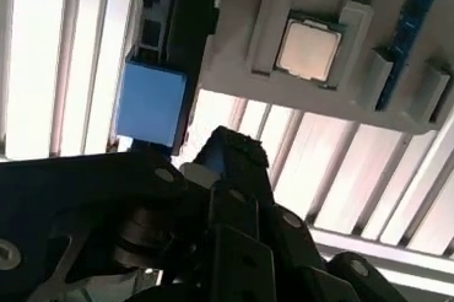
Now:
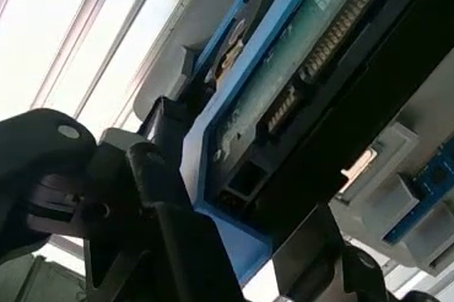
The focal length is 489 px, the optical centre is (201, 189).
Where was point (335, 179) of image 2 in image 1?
[208, 17]
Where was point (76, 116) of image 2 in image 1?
[92, 93]
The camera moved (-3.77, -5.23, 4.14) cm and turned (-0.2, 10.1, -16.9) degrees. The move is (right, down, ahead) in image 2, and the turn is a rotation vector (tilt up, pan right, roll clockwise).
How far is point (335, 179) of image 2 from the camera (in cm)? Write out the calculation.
In image 1: (208, 17)
Lens distortion: small
With the camera's turn undone = (208, 17) rotated by (0.2, -10.1, 16.9) degrees = (173, 11)
Shift in y = 11 - 179 = -168 px
Pixels from centre = 11 - 189 = -178 px
Depth = (focal length * move down - pixels from centre * move ahead) / shift = (489 * (-5.23) - (-178) * 4.14) / (-168) = (-2557.47 - (-736.92)) / (-168) = -1820.55 / (-168) = 10.8 cm
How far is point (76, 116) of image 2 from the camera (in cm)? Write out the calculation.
In image 1: (92, 93)
Lens distortion: small
With the camera's turn undone = (92, 93) rotated by (0.2, -10.1, 16.9) degrees = (34, 44)
Shift in y = 44 - 116 = -72 px
Pixels from centre = 44 - 189 = -145 px
Depth = (focal length * move down - pixels from centre * move ahead) / shift = (489 * (-5.23) - (-145) * 4.14) / (-72) = (-2557.47 - (-600.3)) / (-72) = -1957.17 / (-72) = 27.2 cm
